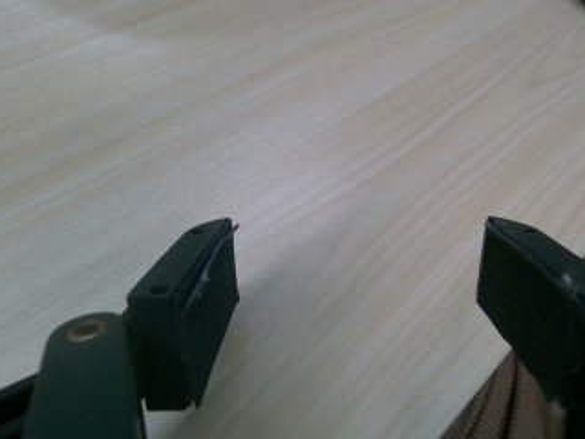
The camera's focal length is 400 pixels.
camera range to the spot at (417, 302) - 14.1 cm
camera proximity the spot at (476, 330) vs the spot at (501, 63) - the spot at (476, 330)
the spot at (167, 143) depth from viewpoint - 14.8 cm
